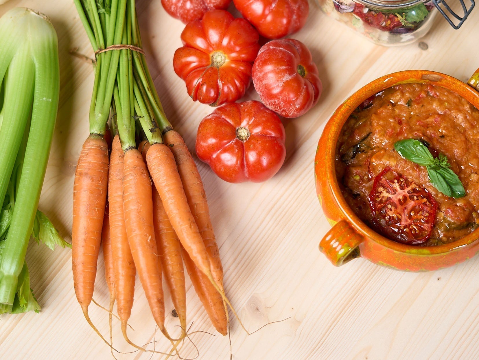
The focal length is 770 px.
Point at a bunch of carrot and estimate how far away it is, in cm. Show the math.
Pixel: (145, 228)
Edge pixels: (105, 138), (184, 335)
Span in pixels = sqrt((184 - 105)^2 + (335 - 138)^2) = 212 px
Actual span: about 16.8 cm
Distance = focal length * actual span / span in pixels = 770 * 16.8 / 212 = 61.0 cm
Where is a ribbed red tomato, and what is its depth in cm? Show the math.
Pixel: (217, 57)
Edge pixels: (204, 103), (229, 12)
Span in pixels = sqrt((229 - 204)^2 + (103 - 12)^2) = 94 px
Actual span: about 7.8 cm
Distance = focal length * actual span / span in pixels = 770 * 7.8 / 94 = 63.9 cm
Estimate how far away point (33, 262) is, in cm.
63.9
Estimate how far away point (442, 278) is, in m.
0.620
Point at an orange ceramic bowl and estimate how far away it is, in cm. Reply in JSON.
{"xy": [378, 245], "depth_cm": 55.0}
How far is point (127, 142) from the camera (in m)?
0.621
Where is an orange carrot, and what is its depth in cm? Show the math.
Pixel: (120, 237)
Edge pixels: (115, 136), (128, 341)
Span in pixels = sqrt((128 - 115)^2 + (341 - 136)^2) = 205 px
Actual span: about 16.3 cm
Distance = focal length * actual span / span in pixels = 770 * 16.3 / 205 = 61.2 cm
